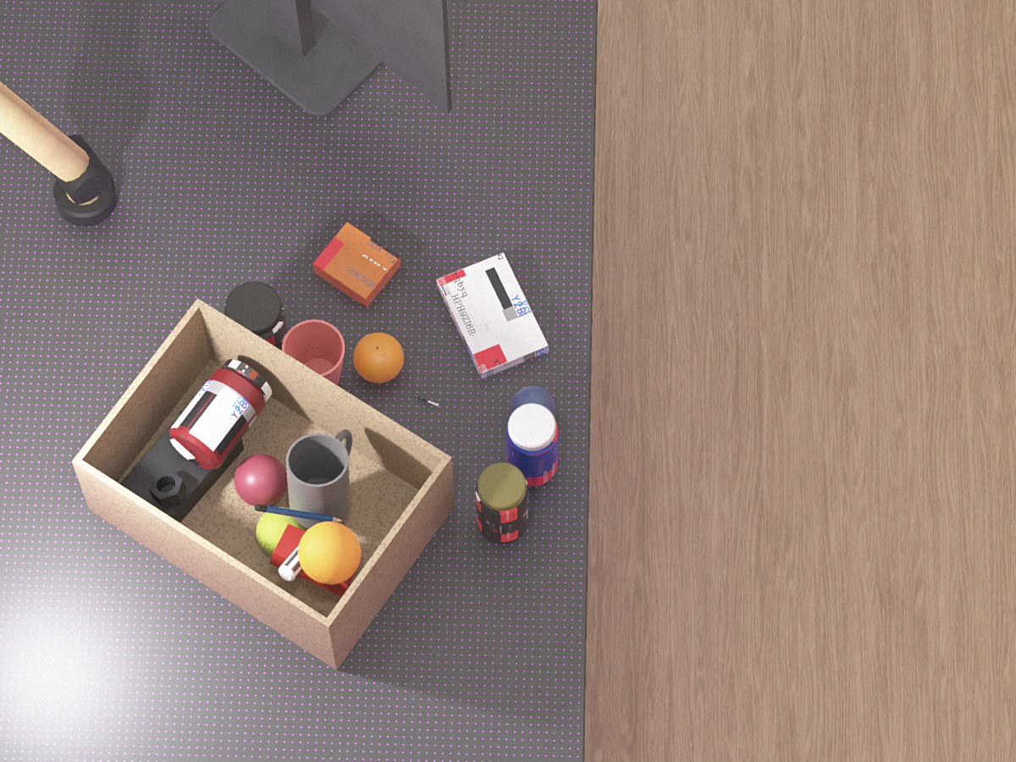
Operator: I'd like the distance from the camera to the box at [492, 315]. Use a full sentence.
Robot: Judging by eye, the box at [492, 315] is 4.20 m from the camera.
Operator: Determine whether the pen at [295, 513] is located at a distance greater than 8.5 m from the camera. Answer yes or no.
Robot: no
Operator: Please estimate how far the jar at [220, 414] lies from the box at [492, 315]. Use a full sentence.
Robot: The distance of the jar at [220, 414] from the box at [492, 315] is about 0.39 m.
Operator: Straight-line distance, the pen at [295, 513] to point [593, 416]? Use a full sentence.
Robot: In the real scene, the pen at [295, 513] and point [593, 416] are separated by 1.00 m, point to point.
Operator: Let me check the distance from point [129, 519] to point [340, 2]. Tell me briefly.
Robot: Point [129, 519] and point [340, 2] sit about 0.72 m from each other.
Operator: Compared with point [324, 450], is point [593, 416] farther from the camera? Answer yes or no.
Robot: yes
Operator: Depth estimate for the jar at [220, 414], please. Use a full sentence.
Robot: The camera sees the jar at [220, 414] at a depth of 4.04 m.
